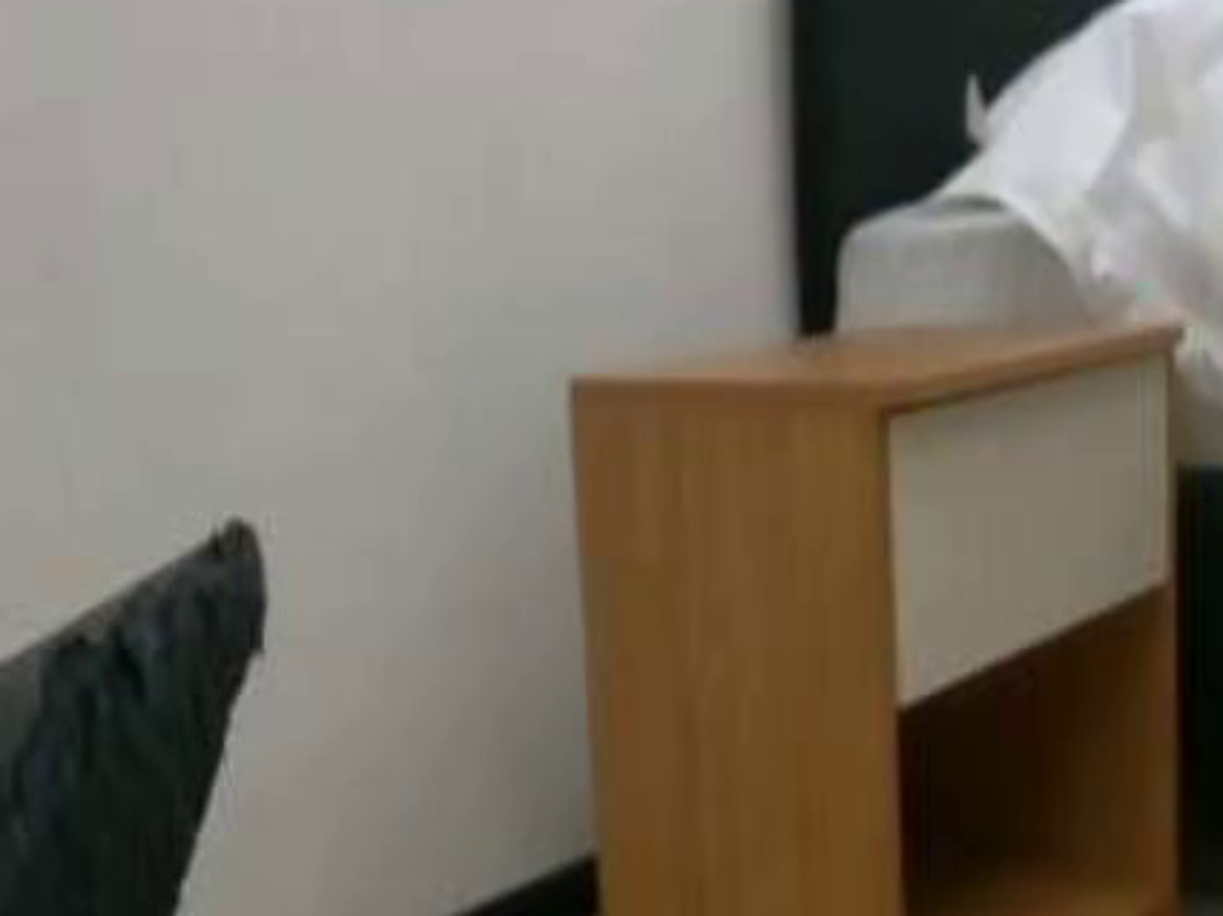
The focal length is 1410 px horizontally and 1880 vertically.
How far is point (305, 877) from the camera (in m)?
1.238
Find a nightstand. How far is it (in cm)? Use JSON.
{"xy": [871, 555], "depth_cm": 92.1}
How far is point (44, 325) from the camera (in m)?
1.061
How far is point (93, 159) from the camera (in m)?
1.074
